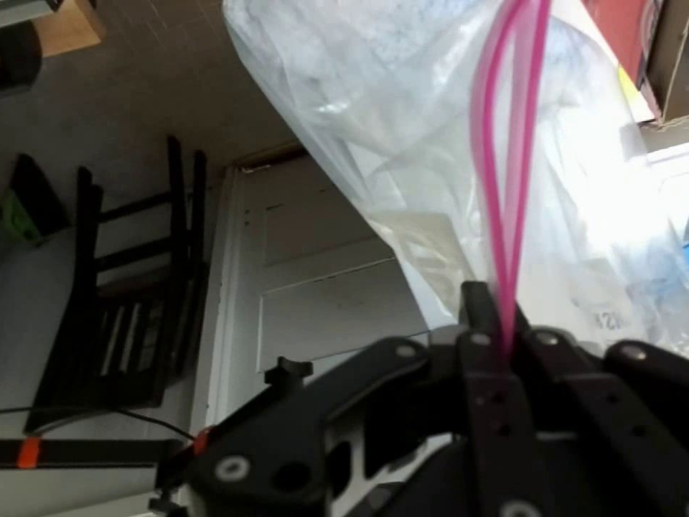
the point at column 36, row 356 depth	1.6 m
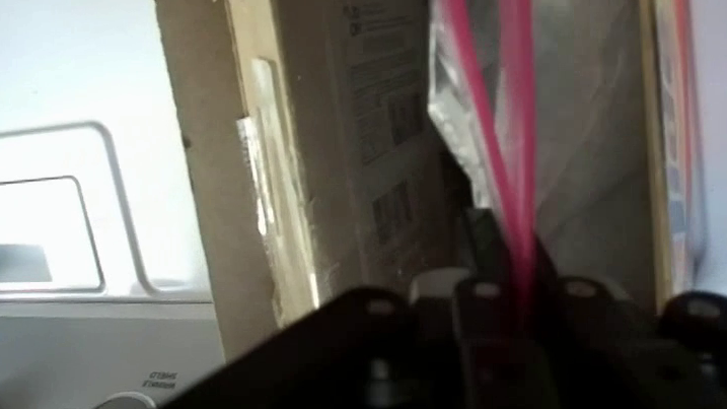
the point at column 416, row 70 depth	0.3 m
